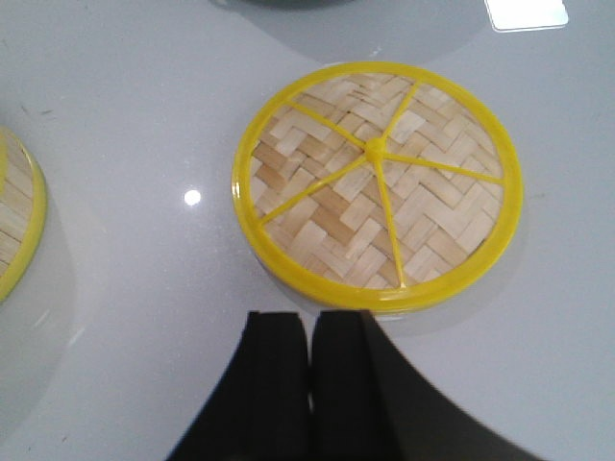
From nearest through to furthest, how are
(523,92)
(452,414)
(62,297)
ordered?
1. (452,414)
2. (62,297)
3. (523,92)

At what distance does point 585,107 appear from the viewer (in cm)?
40.5

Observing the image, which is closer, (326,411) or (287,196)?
(326,411)

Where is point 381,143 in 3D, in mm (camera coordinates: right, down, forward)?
(56, -55, 344)

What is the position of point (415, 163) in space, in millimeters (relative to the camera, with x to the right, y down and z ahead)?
(81, -41, 346)

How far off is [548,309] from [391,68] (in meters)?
0.227

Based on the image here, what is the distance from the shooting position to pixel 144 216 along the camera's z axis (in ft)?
1.257

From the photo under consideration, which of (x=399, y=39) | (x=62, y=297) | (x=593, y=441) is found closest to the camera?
(x=593, y=441)

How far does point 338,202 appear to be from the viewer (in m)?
0.340

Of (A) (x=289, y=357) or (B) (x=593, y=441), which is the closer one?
(A) (x=289, y=357)

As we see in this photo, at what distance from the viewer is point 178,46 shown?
18.15 inches

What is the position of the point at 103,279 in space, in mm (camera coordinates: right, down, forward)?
(-153, 45, 362)

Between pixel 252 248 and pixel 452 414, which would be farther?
pixel 252 248

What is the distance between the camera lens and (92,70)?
0.453 m

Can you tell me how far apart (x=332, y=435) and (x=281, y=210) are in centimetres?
27.3

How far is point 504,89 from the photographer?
418 mm

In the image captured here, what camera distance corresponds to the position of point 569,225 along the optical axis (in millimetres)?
360

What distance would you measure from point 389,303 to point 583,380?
0.135 m

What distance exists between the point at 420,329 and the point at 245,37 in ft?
1.038

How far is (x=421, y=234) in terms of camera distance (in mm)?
331

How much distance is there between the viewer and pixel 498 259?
13.85 inches

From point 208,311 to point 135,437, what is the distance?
0.302 ft

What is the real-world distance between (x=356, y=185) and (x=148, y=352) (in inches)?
7.46
